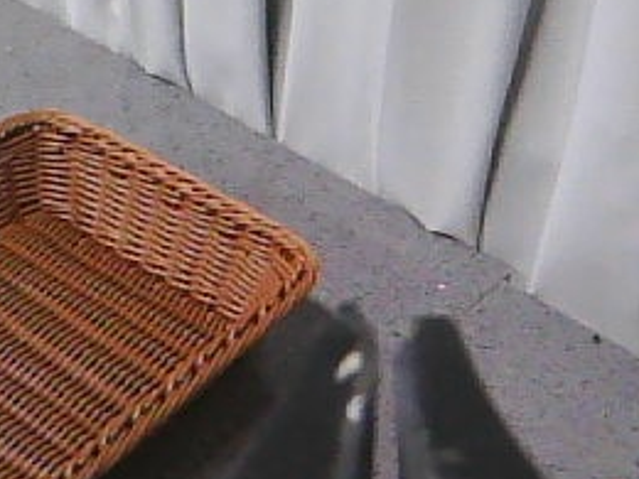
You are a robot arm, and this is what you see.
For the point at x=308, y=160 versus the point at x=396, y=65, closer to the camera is the point at x=396, y=65.
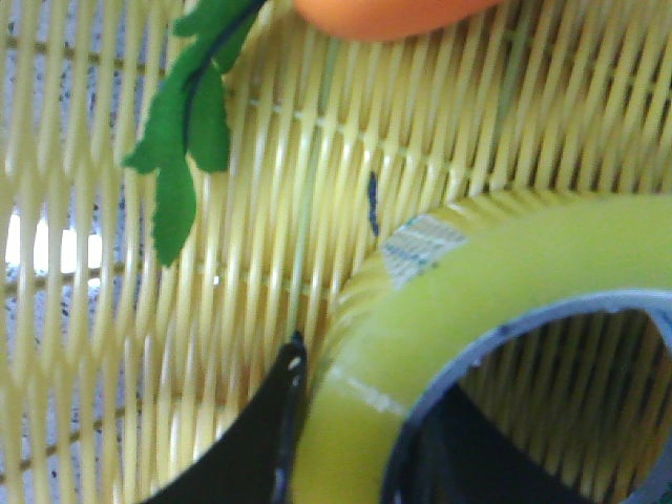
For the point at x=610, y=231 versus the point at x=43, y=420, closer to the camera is the point at x=610, y=231.
